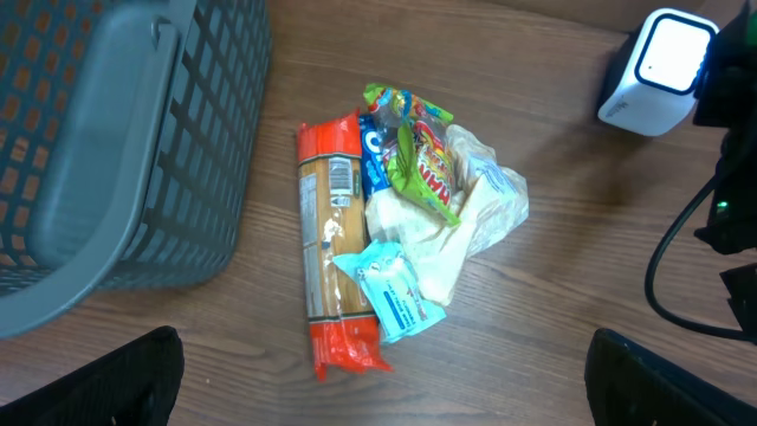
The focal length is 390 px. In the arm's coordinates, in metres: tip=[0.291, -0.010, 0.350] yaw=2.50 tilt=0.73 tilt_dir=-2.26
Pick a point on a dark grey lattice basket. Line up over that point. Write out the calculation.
Dark grey lattice basket: pixel (174, 53)
Where the gripper would land: (364, 326)
Gap right in the picture ≈ -0.122 m
Gap up in the picture ≈ 0.163 m
Picture right, in the arm's axes = (cos(yaw), sin(yaw)) = (cos(2.50), sin(2.50)) = (-0.801, 0.598)
Picture up, in the arm's axes = (-sin(yaw), cos(yaw)) = (-0.598, -0.801)
Move = gap right * picture right + gap up * picture up = -0.122 * (-0.801, 0.598) + 0.163 * (-0.598, -0.801) = (0.000, -0.204) m
Target = tip + move = (0.291, -0.010) + (0.000, -0.204) = (0.291, -0.214) m
Distance to move = sqrt(0.000^2 + (-0.204)^2) = 0.204 m
Lined up to begin with (within 0.02 m)? 0.204 >= 0.02, so no
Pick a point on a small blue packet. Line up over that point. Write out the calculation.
Small blue packet: pixel (380, 268)
Where the gripper would land: (364, 326)
Gap right in the picture ≈ 0.014 m
Gap up in the picture ≈ 0.058 m
Picture right, in the arm's axes = (cos(yaw), sin(yaw)) = (cos(2.50), sin(2.50)) = (-0.801, 0.598)
Picture up, in the arm's axes = (-sin(yaw), cos(yaw)) = (-0.598, -0.801)
Move = gap right * picture right + gap up * picture up = 0.014 * (-0.801, 0.598) + 0.058 * (-0.598, -0.801) = (-0.046, -0.038) m
Target = tip + move = (0.291, -0.010) + (-0.046, -0.038) = (0.245, -0.048) m
Distance to move = sqrt((-0.046)^2 + (-0.038)^2) = 0.060 m
Lined up to begin with (within 0.02 m)? 0.060 >= 0.02, so no
